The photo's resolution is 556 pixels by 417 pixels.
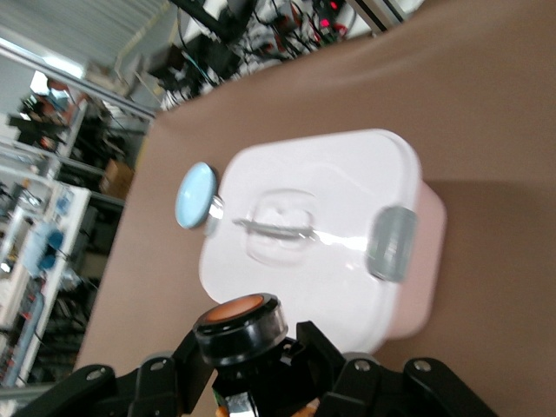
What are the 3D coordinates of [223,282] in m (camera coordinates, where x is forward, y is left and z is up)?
(0.471, 0.079, -0.102)

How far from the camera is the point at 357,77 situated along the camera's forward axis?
60.7cm

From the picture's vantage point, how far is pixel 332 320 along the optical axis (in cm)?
31.8

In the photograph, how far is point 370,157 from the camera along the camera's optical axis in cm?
34.4

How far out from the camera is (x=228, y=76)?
102.4 centimetres

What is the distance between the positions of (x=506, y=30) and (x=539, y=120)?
0.142m

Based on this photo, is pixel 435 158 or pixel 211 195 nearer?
pixel 435 158

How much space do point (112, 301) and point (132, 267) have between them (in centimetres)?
18.1

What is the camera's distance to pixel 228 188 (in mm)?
533

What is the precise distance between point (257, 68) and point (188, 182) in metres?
0.375

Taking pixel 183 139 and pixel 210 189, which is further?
pixel 183 139

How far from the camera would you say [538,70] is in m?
0.390

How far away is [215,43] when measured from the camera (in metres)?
1.116

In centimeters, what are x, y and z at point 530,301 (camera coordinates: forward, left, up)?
(33.7, -25.4, -9.2)

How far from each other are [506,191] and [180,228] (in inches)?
31.95

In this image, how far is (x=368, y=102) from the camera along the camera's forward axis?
0.571 metres
